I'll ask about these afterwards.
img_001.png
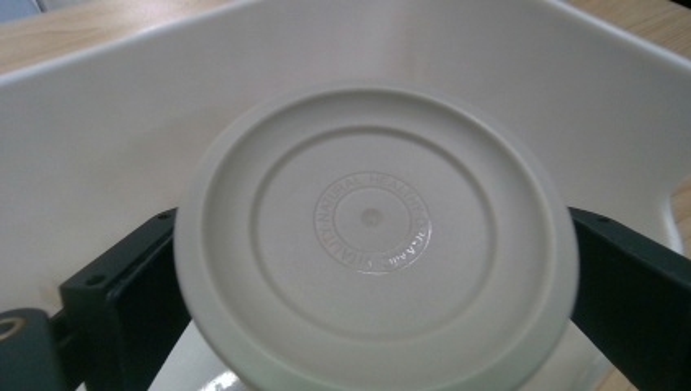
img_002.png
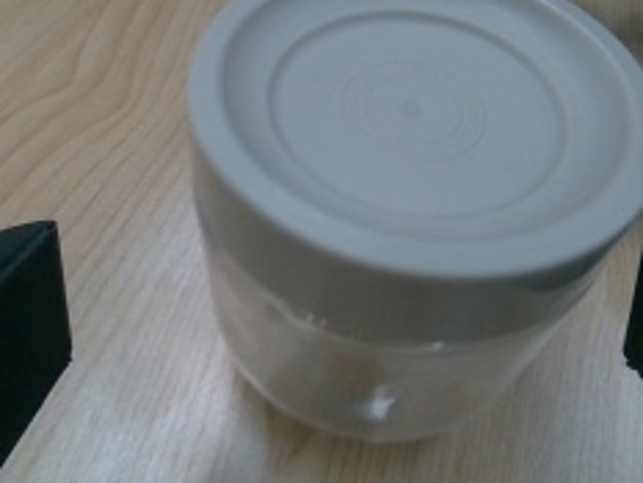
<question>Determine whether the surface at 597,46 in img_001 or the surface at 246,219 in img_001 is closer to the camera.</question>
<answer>The surface at 246,219 in img_001.</answer>
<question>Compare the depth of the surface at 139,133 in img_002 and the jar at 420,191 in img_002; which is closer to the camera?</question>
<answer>The jar at 420,191 in img_002.</answer>
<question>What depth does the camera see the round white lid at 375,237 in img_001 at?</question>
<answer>7.4 centimetres.</answer>
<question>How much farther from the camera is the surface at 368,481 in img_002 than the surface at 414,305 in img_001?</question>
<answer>8.3 centimetres.</answer>
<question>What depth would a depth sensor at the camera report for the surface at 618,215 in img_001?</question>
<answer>13.1 centimetres.</answer>
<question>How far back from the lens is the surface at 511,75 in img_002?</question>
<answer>11.1 centimetres.</answer>
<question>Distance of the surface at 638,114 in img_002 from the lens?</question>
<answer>9.9 centimetres.</answer>
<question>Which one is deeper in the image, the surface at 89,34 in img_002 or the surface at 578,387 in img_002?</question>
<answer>The surface at 89,34 in img_002.</answer>
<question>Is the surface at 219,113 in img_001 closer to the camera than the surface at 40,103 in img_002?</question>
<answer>Yes.</answer>
